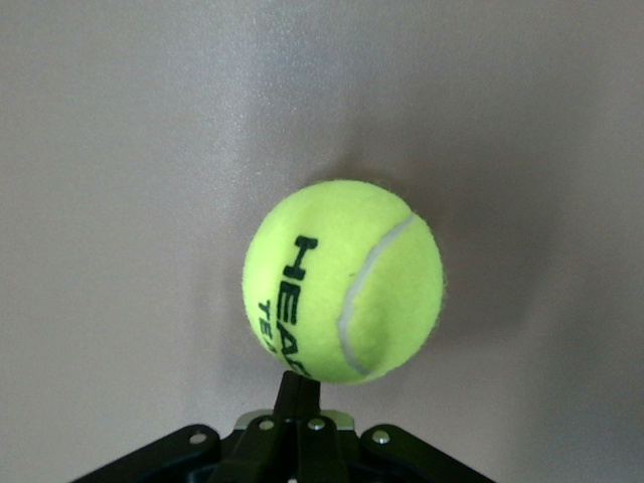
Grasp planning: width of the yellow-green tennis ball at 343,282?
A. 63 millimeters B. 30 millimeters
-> A. 63 millimeters
